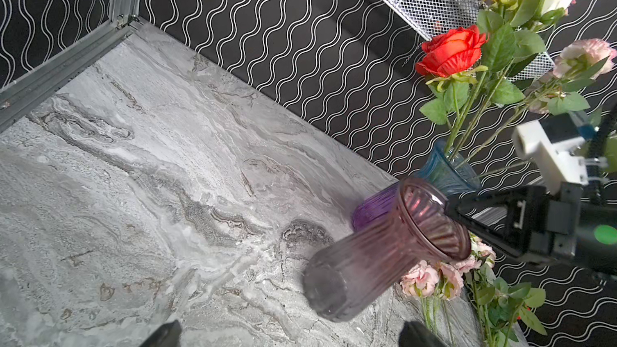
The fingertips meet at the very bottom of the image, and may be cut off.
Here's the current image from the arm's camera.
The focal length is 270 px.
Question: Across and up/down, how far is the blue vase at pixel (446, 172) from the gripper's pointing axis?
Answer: Go 241mm to the right and 87mm down.

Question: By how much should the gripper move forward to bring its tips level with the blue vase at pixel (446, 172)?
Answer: About 334mm, forward only.

